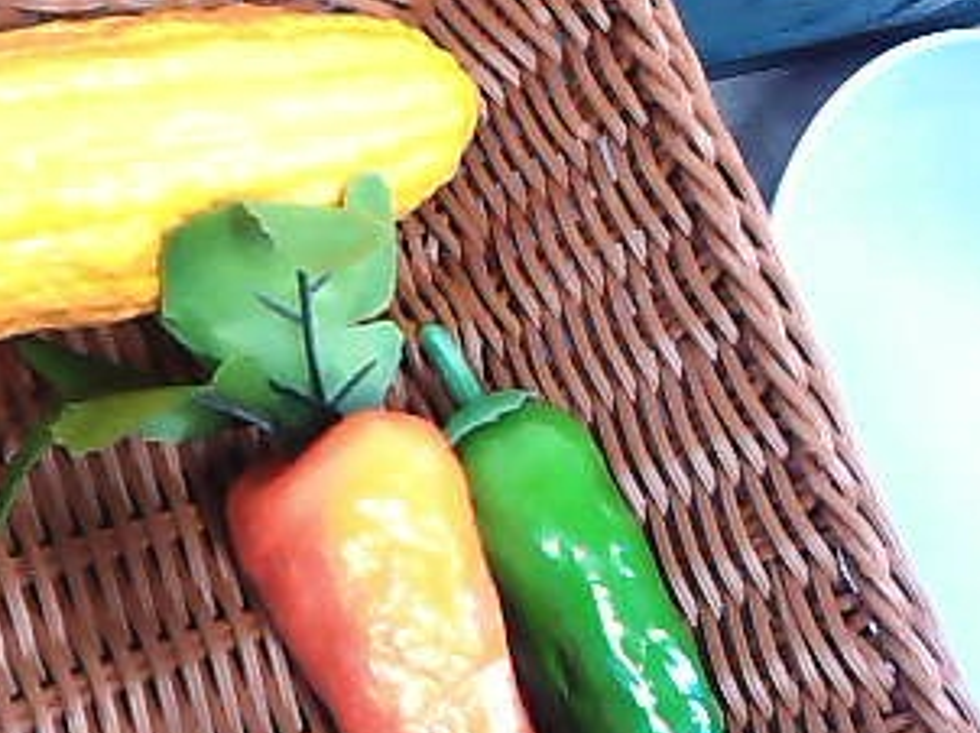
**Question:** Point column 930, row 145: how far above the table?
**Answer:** 0.0 cm

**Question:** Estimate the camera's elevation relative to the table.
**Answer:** 25.8 cm

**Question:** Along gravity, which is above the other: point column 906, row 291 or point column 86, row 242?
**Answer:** point column 86, row 242

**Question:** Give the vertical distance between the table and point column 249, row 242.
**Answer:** 5.3 cm

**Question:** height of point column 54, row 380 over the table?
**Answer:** 1.9 cm

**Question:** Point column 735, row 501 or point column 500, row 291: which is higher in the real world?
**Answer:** point column 735, row 501

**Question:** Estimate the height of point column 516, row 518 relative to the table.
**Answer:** 4.3 cm

